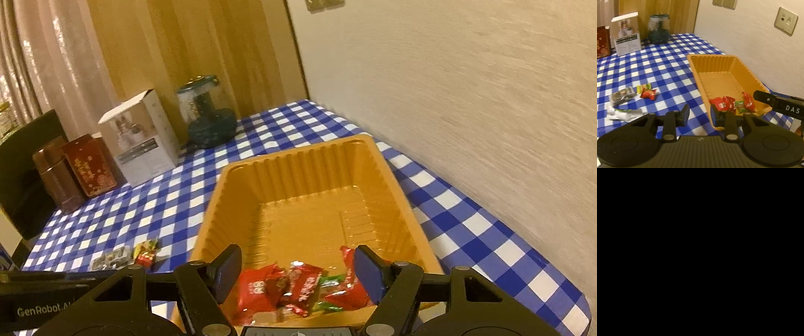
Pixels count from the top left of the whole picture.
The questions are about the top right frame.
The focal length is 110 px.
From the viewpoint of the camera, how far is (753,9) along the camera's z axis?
1.121ft

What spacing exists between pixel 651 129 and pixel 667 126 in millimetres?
12

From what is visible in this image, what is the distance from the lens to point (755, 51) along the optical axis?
1.359 feet

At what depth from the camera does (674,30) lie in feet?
2.112

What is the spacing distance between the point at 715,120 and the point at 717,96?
0.775ft

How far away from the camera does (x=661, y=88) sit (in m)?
0.320

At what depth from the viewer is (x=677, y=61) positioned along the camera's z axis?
439 mm

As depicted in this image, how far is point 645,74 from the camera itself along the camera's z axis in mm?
350

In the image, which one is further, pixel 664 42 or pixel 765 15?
pixel 664 42

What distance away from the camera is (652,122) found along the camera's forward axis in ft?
0.245

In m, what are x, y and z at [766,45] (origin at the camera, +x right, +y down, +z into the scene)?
(0.270, -0.157, 0.362)

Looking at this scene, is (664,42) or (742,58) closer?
(742,58)

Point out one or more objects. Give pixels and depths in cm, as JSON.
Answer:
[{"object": "orange tray", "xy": [717, 60], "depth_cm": 40.1}, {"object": "checked tablecloth", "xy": [668, 69], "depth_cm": 39.1}]

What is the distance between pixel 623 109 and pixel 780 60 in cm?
55.7

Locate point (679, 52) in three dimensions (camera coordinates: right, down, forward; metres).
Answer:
(-0.099, -0.150, 0.495)

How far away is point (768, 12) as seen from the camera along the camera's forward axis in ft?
0.962

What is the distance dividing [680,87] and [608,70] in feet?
1.059

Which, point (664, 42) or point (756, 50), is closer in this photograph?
point (756, 50)
